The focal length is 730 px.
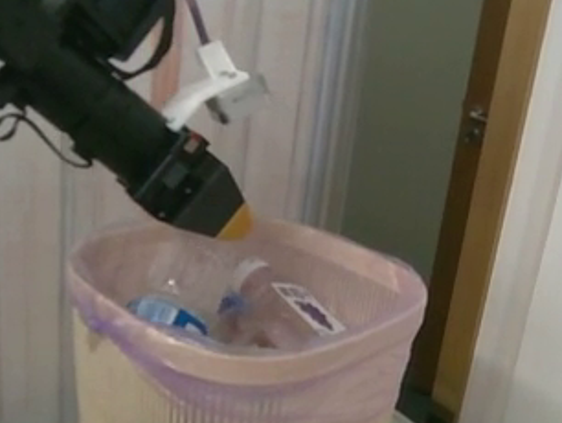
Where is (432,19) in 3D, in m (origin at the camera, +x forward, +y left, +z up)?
(2.595, -0.541, 0.681)

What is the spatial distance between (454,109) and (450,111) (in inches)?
0.58

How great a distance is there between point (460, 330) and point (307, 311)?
0.373m

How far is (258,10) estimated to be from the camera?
89.8 cm

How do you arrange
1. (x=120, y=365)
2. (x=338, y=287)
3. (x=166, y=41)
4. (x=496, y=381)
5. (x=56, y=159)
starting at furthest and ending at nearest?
(x=496, y=381) → (x=56, y=159) → (x=338, y=287) → (x=166, y=41) → (x=120, y=365)

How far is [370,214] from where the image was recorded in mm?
2961

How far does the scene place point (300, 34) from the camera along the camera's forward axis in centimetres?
94.1

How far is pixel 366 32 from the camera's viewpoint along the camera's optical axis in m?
0.969

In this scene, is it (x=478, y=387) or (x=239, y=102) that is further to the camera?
(x=478, y=387)

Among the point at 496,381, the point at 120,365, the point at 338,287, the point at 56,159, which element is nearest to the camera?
the point at 120,365

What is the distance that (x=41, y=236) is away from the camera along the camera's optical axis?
83.0 cm

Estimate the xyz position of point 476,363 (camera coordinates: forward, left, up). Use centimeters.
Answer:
(92.9, -25.5, -19.8)

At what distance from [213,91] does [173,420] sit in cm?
23.0

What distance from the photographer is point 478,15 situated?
2.413 m

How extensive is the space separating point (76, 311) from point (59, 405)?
0.444 m

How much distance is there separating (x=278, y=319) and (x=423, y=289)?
5.68 inches

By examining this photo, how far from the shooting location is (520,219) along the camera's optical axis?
858 mm

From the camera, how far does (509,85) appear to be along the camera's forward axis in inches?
33.76

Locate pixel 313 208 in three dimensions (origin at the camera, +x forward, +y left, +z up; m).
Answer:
(1.014, -0.045, 0.003)

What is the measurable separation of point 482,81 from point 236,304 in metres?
1.764

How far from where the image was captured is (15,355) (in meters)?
0.854

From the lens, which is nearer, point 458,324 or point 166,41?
point 166,41

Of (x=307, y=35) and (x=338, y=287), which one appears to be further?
(x=307, y=35)
